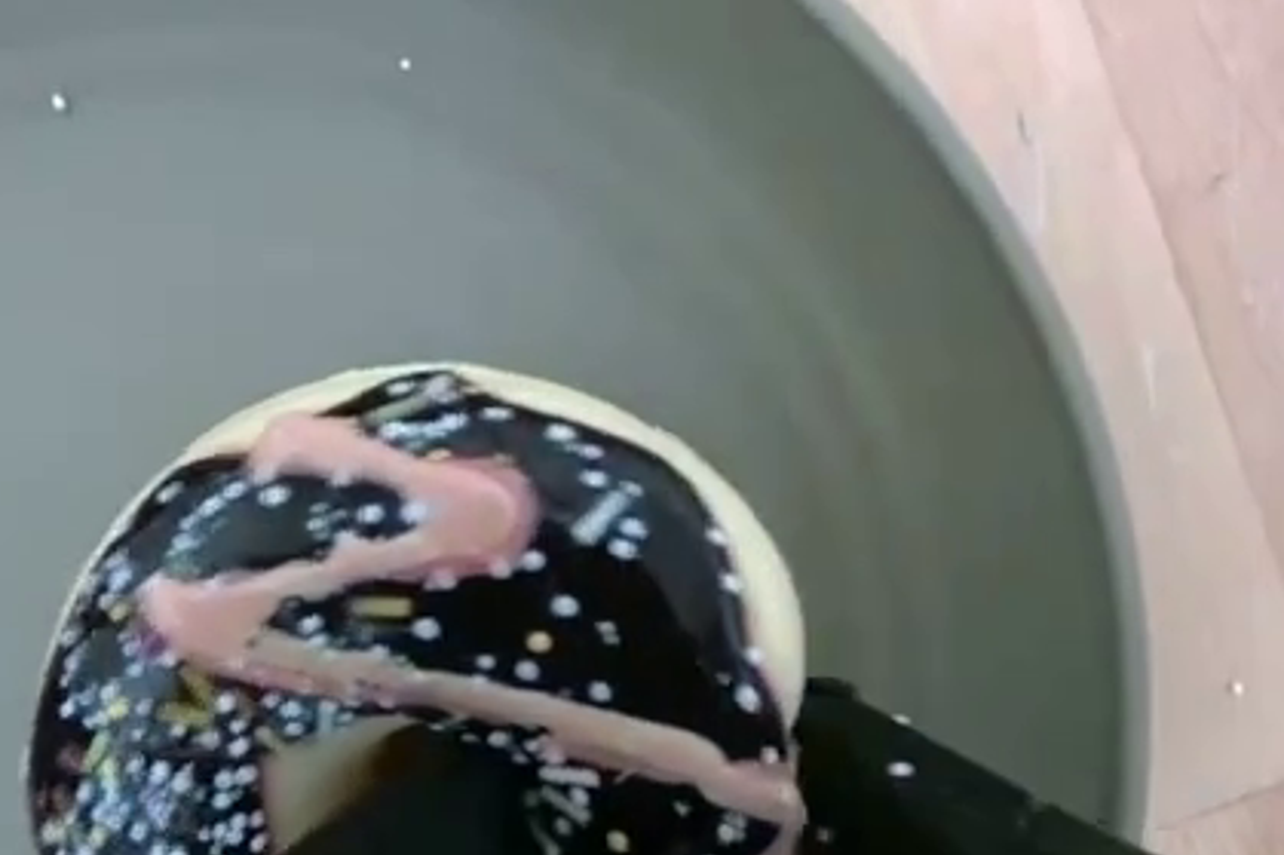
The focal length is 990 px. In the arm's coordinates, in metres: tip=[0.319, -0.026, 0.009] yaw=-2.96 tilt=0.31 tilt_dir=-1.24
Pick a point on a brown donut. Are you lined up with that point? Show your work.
Brown donut: pixel (436, 605)
Going straight down, the gripper lands at: (661, 714)
Gap right in the picture ≈ -0.019 m
Gap up in the picture ≈ 0.015 m
Picture right, in the arm's axes = (cos(yaw), sin(yaw)) = (cos(-2.96), sin(-2.96)) = (-0.984, -0.181)
Picture up, in the arm's axes = (-sin(yaw), cos(yaw)) = (0.181, -0.984)
Move = gap right × picture right + gap up × picture up = -0.019 × (-0.984, -0.181) + 0.015 × (0.181, -0.984) = (0.021, -0.011) m
New position = tip + move = (0.319, -0.026) + (0.021, -0.011) = (0.340, -0.037) m
Distance to move = √(0.021² + (-0.011)²) = 0.024 m
Lined up (within 0.02 m)? 0.024 ≥ 0.02, so no
